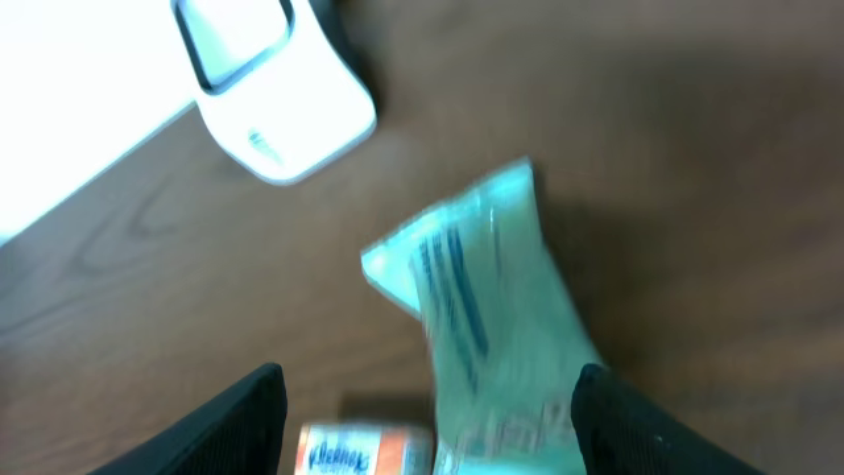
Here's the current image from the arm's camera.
Relative to the gripper, the teal packet is on the right.
Along where the gripper points, the separation between its tips and the teal packet is 70mm.
